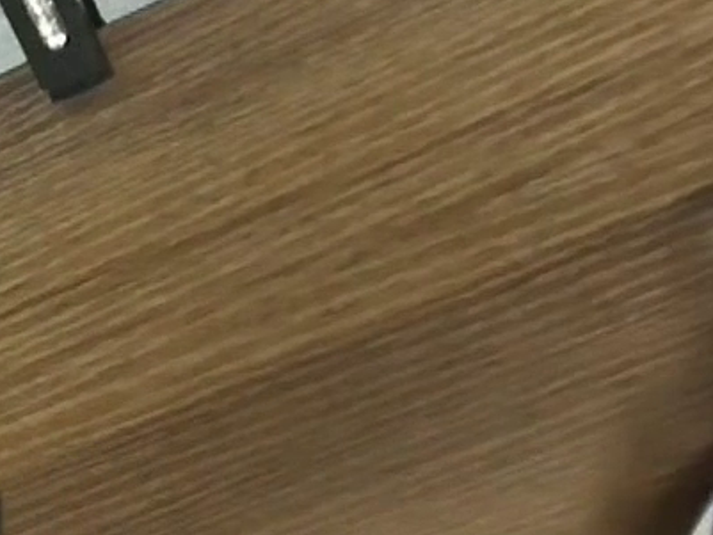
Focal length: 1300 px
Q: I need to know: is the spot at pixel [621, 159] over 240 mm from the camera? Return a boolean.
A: True
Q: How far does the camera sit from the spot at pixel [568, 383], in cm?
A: 39.6
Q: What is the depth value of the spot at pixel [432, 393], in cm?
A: 39.0
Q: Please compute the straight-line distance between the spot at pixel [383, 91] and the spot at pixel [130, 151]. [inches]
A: 2.8
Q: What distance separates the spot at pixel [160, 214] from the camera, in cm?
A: 36.7
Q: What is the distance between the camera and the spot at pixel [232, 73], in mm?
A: 362
